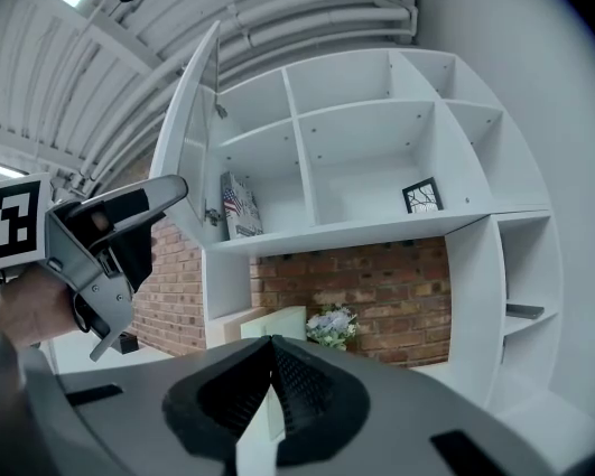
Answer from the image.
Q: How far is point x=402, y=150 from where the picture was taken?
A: Close to 0.544 metres.
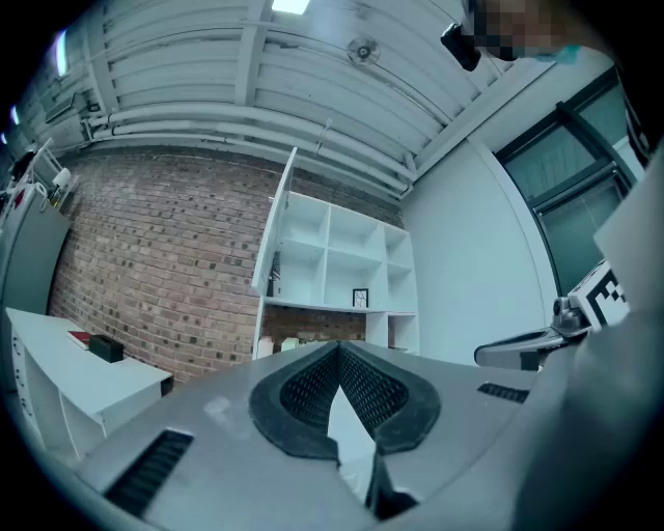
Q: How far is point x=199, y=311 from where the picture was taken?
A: Close to 0.724 metres.
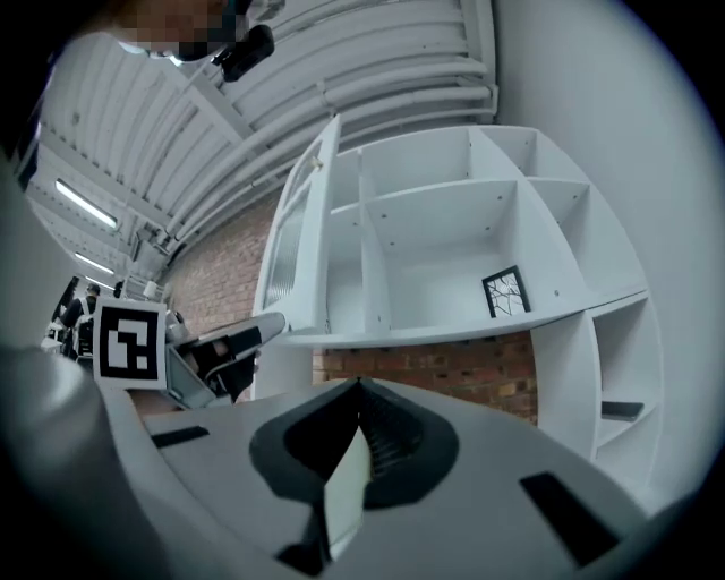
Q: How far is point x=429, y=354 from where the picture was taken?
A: Close to 0.501 metres.
